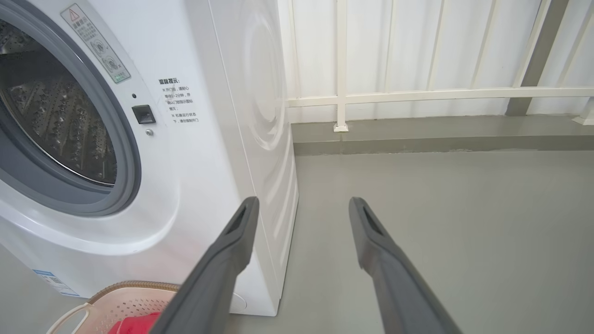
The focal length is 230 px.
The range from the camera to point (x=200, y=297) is 59 millimeters.
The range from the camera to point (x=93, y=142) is 585 millimeters.
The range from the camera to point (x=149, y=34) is 209 millimeters.
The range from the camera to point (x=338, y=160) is 1047 millimeters.
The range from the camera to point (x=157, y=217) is 371 millimeters.
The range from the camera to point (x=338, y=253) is 626 millimeters.
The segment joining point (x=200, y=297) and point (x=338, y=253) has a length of 620 millimeters.
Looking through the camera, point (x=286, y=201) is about 607 millimeters away.
